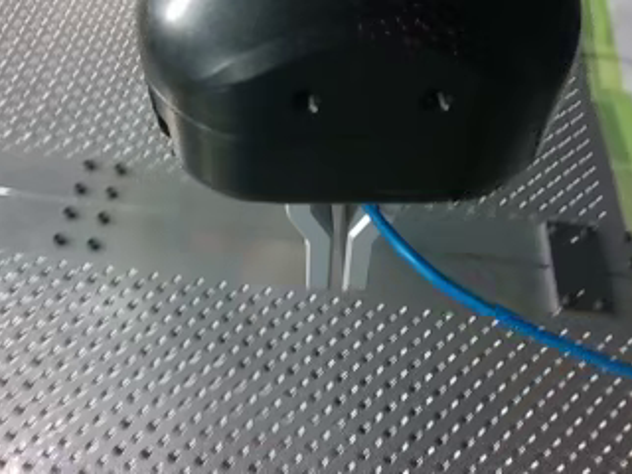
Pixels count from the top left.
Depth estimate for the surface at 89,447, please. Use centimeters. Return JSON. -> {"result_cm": 43.1}
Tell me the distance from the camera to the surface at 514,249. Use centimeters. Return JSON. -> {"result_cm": 57.6}
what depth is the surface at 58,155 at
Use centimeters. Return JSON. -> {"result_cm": 58.5}
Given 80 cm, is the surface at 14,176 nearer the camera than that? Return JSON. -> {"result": true}
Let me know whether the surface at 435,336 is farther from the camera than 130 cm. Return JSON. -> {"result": false}
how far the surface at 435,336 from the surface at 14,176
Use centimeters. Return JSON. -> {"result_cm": 41.7}
